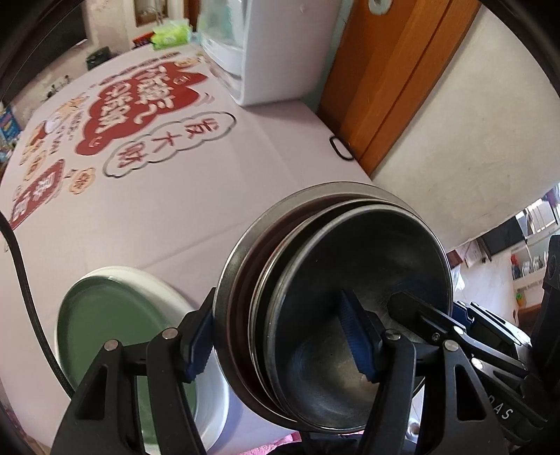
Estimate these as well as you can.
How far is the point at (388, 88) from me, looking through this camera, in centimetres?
19.3
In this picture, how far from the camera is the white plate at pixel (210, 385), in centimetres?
15.7
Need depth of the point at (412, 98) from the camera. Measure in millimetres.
172
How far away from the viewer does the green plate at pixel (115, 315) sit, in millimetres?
139
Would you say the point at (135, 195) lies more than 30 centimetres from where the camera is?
No
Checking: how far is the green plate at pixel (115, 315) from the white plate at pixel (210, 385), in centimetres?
10.6
